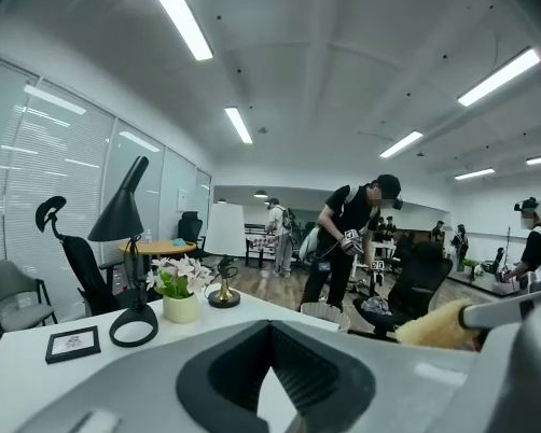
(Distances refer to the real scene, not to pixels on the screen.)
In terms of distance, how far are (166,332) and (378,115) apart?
437.5 cm

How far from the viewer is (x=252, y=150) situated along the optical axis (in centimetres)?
424.2

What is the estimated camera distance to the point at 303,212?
14.779ft

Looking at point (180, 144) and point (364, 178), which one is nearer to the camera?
point (180, 144)

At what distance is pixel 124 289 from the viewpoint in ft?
4.992

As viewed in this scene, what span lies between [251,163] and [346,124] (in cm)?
251.0

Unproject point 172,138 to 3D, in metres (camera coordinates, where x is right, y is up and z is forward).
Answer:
(-1.770, 1.492, 2.652)

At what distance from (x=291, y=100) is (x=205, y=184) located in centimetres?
280.1

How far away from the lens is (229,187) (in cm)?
473.7

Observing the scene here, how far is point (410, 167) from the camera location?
12.494 ft

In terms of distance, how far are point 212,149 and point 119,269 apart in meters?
3.667

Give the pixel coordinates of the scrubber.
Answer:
[437,325]

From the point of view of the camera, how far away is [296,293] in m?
2.430

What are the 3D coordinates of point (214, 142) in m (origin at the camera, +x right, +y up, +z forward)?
(-1.432, 1.969, 4.052)

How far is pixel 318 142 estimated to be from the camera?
13.099 ft

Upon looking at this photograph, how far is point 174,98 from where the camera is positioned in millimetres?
2326

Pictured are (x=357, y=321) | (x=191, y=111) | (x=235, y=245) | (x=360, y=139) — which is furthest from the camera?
(x=360, y=139)

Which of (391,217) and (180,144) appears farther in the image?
(391,217)
